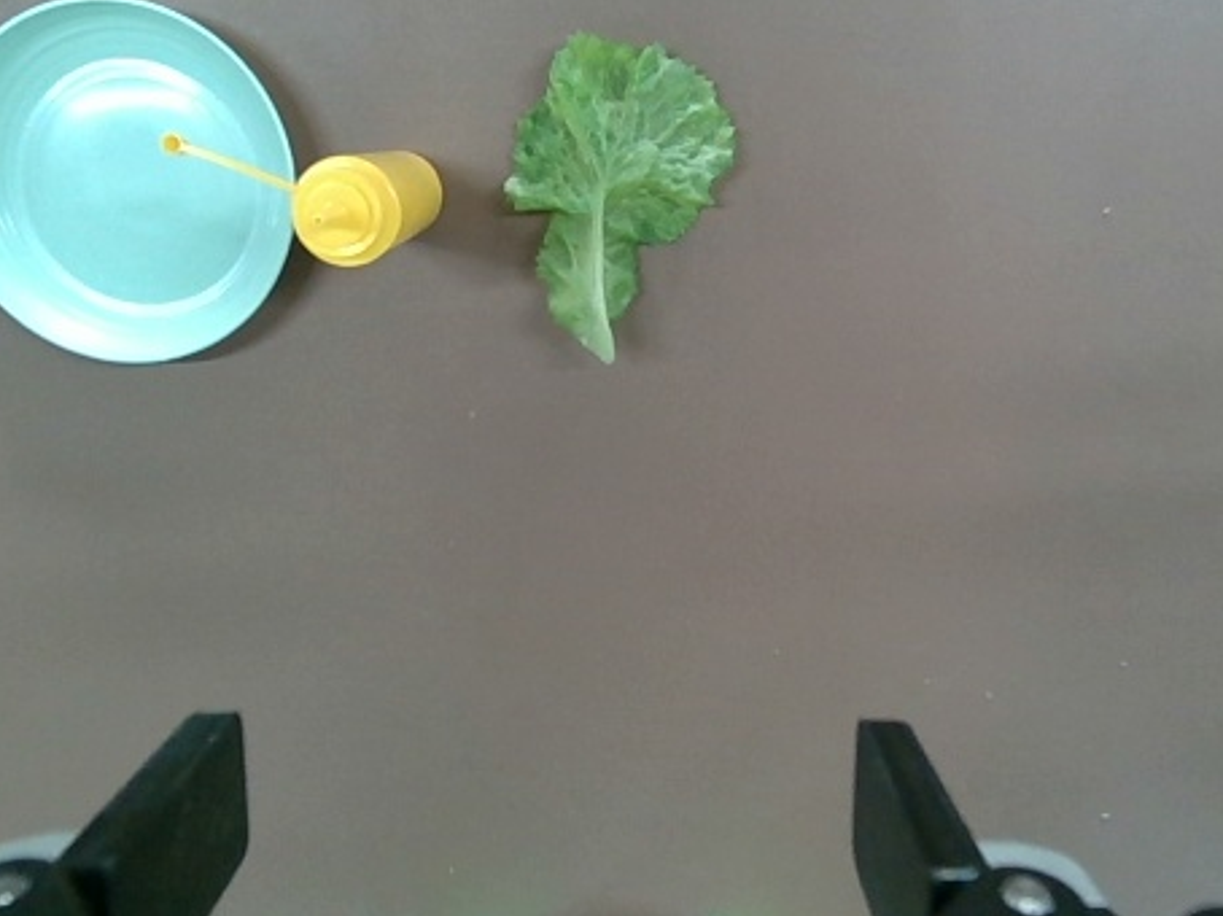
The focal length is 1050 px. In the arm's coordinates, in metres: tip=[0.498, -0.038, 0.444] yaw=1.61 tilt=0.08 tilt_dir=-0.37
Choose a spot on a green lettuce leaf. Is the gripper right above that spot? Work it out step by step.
Green lettuce leaf: pixel (618, 181)
Going straight down, the gripper lands at: (626, 323)
Error right in the image ≈ -0.003 m
Error up in the image ≈ 0.082 m
Image right, in the arm's axes = (cos(yaw), sin(yaw)) = (cos(1.61), sin(1.61)) = (-0.039, 0.999)
Image up, in the arm's axes = (-sin(yaw), cos(yaw)) = (-0.999, -0.039)
Move = error right × image right + error up × image up = -0.003 × (-0.039, 0.999) + 0.082 × (-0.999, -0.039) = (-0.082, -0.006) m
New position = tip + move = (0.498, -0.038) + (-0.082, -0.006) = (0.416, -0.044) m
Distance to move = √((-0.082)² + (-0.006)²) = 0.082 m
Lined up (within 0.02 m)? 0.082 ≥ 0.02, so no
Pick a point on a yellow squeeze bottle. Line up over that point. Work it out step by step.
Yellow squeeze bottle: pixel (362, 208)
Going straight down, the gripper lands at: (626, 323)
Error right in the image ≈ -0.108 m
Error up in the image ≈ 0.073 m
Image right, in the arm's axes = (cos(yaw), sin(yaw)) = (cos(1.61), sin(1.61)) = (-0.039, 0.999)
Image up, in the arm's axes = (-sin(yaw), cos(yaw)) = (-0.999, -0.039)
Move = error right × image right + error up × image up = -0.108 × (-0.039, 0.999) + 0.073 × (-0.999, -0.039) = (-0.069, -0.111) m
New position = tip + move = (0.498, -0.038) + (-0.069, -0.111) = (0.429, -0.149) m
Distance to move = √((-0.069)² + (-0.111)²) = 0.131 m
Already lined up (within 0.02 m)? 0.131 ≥ 0.02, so no
